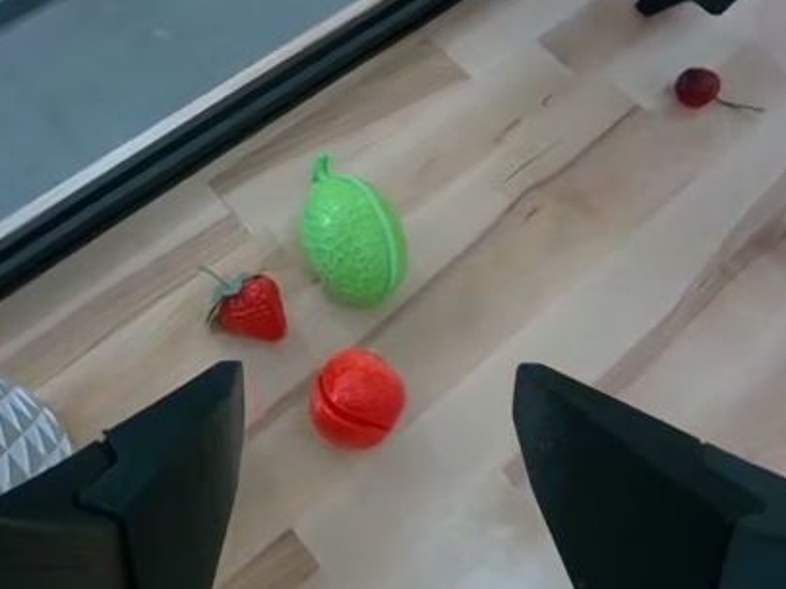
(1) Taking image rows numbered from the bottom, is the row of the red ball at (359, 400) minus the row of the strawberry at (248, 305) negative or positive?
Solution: negative
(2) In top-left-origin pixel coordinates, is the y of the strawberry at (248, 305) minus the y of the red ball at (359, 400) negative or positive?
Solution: negative
